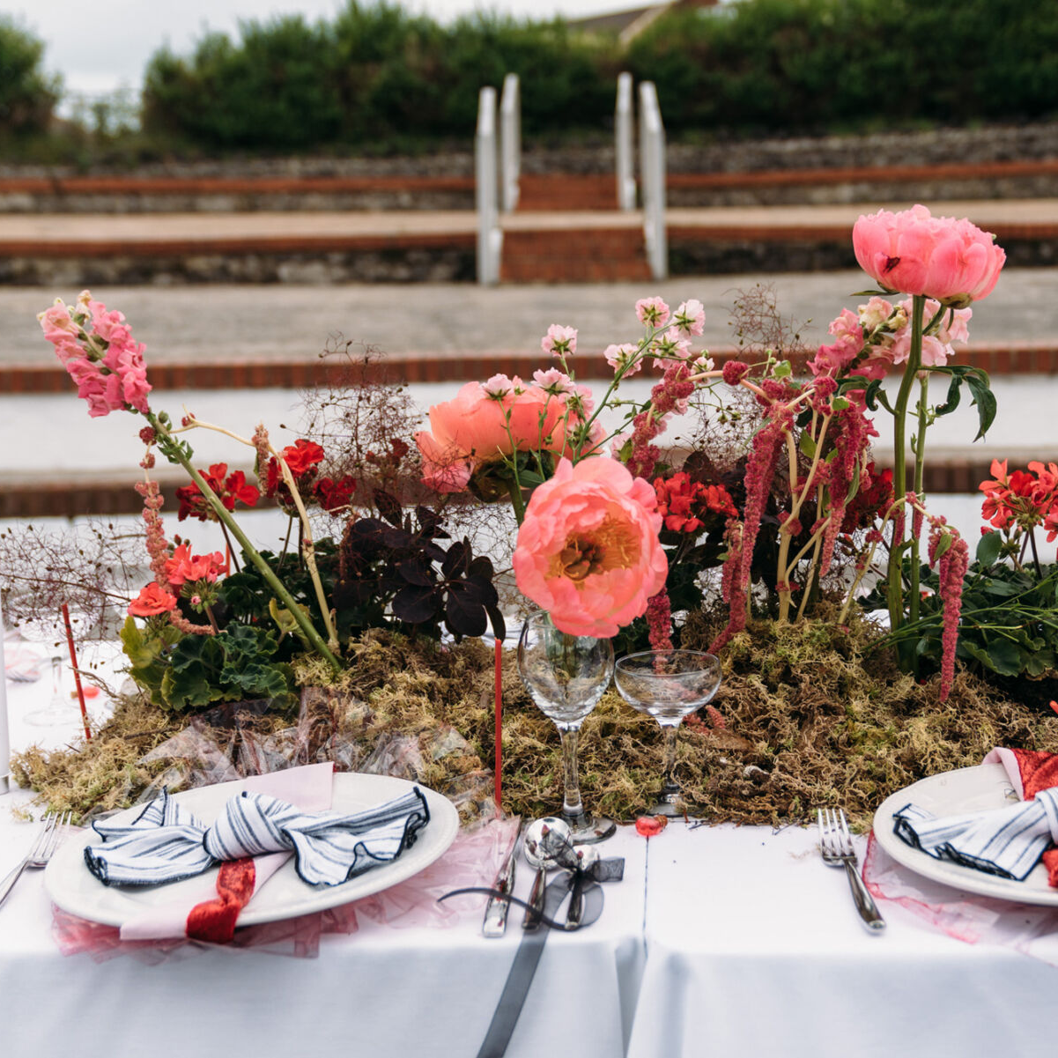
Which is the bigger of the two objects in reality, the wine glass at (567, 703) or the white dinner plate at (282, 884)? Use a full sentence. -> Between the wine glass at (567, 703) and the white dinner plate at (282, 884), the physically larger object is the white dinner plate.
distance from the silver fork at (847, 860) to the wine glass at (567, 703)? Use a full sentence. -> The vector from the silver fork at (847, 860) to the wine glass at (567, 703) has a length of 0.23 m.
